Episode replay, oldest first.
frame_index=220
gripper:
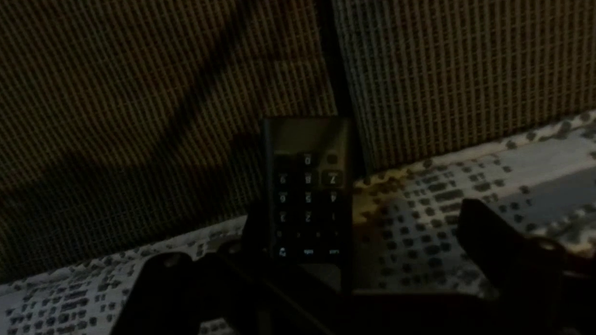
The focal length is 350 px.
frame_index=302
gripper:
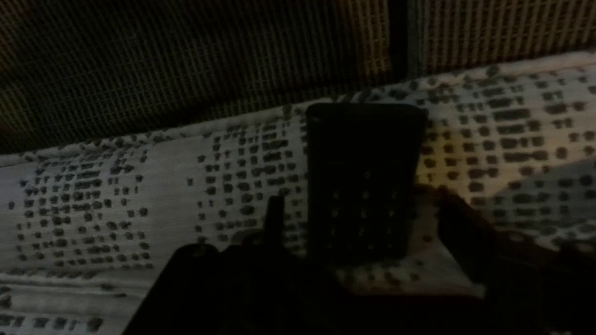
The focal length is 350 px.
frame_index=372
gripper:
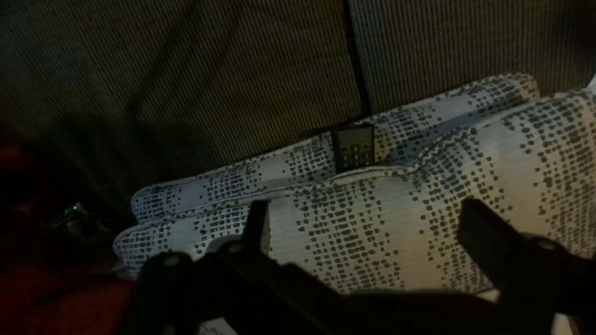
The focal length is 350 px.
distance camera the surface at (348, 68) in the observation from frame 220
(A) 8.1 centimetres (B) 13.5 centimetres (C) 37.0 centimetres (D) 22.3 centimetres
D

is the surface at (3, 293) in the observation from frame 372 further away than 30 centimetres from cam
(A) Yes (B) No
A

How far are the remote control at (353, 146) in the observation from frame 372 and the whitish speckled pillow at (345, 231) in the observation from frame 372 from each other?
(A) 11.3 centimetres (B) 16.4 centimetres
A

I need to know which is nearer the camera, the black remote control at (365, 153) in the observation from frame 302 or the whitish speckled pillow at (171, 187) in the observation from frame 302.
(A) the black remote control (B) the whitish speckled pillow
A

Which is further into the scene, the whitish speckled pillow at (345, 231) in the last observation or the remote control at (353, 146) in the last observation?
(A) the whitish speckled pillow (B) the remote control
B

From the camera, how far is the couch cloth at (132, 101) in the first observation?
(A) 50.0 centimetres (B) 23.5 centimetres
B

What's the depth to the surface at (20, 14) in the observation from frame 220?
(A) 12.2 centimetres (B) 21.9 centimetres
B

